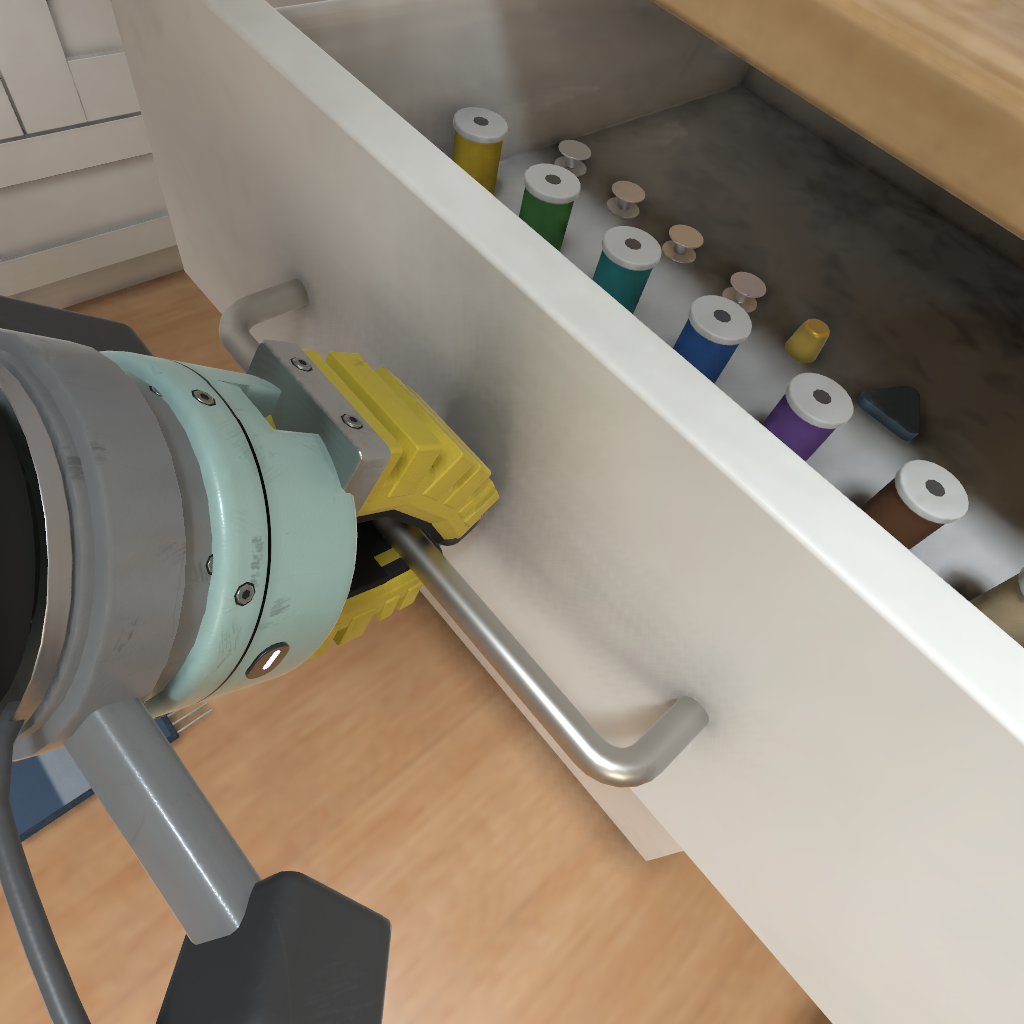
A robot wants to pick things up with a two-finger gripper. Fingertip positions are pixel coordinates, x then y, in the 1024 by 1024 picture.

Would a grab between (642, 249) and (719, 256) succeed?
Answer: Yes

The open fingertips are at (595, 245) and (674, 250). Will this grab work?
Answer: No

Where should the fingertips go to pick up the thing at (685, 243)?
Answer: [[646, 235], [713, 263]]

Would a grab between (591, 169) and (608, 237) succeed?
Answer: No

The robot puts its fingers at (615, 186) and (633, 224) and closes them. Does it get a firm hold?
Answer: Yes

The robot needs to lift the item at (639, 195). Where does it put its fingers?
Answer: [[591, 193], [656, 215]]

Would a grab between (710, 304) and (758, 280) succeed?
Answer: Yes

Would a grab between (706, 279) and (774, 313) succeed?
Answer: Yes

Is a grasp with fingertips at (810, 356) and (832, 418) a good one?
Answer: No

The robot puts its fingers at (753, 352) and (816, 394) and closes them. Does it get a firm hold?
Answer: No

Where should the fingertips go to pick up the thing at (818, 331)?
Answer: [[772, 328], [834, 366]]

